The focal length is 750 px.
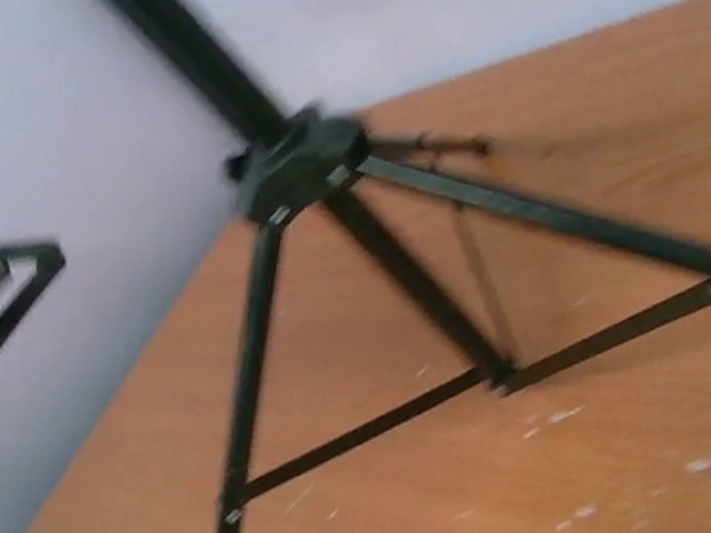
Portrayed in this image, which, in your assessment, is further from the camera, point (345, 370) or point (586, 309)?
point (345, 370)

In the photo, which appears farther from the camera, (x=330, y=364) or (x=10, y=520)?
(x=10, y=520)

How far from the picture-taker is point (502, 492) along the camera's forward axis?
1.267ft

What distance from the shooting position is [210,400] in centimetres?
64.5

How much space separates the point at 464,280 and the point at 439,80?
30.8 cm

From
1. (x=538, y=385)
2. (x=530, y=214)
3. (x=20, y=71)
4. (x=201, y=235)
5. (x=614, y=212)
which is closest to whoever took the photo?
(x=530, y=214)

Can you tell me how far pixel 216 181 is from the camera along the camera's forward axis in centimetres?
97.4

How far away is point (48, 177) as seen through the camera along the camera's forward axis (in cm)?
83.7

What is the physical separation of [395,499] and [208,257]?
49.4cm

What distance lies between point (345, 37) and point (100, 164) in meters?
0.326

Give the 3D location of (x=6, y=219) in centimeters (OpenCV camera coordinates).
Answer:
(-37.9, -5.0, 80.4)

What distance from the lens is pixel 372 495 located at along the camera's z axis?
44.5cm

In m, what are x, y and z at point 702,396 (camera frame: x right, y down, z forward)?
(0.163, 0.062, 0.350)

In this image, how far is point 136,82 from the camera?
0.916 m

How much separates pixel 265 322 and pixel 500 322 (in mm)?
194

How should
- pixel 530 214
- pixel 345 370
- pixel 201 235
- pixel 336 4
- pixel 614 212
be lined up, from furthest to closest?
pixel 201 235 → pixel 336 4 → pixel 345 370 → pixel 614 212 → pixel 530 214

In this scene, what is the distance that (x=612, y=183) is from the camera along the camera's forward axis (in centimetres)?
49.1

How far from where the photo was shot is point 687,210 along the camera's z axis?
0.435m

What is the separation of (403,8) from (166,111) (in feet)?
1.183

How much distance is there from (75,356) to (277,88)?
15.46 inches

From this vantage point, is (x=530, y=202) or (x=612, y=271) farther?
(x=612, y=271)

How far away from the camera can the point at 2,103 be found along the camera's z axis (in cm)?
81.2

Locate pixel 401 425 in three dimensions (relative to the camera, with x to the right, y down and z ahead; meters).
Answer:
(0.029, 0.101, 0.469)
